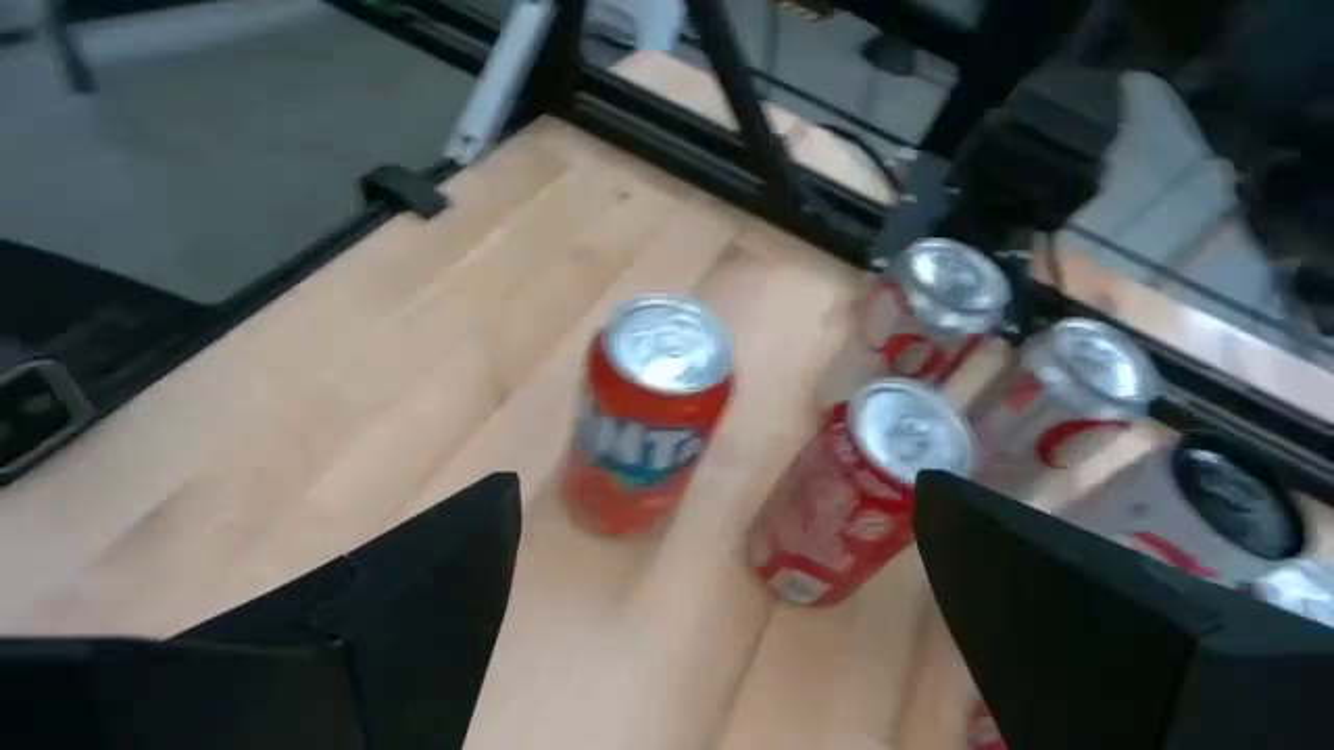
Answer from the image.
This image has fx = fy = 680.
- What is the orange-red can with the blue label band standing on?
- The wooden tabletop
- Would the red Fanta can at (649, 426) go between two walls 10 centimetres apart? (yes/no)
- yes
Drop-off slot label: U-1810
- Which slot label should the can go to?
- U-1810
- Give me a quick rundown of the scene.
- Several drink cans stand on a pale surface, with an orange-red one set apart on the left and red and silver ones grouped on the right. Two black gripper fingers reach in from the bottom corners. Dark metal framing runs along the edges, with a grey floor beyond, and the image is a bit blurry.
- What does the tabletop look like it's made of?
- Light-coloured wood
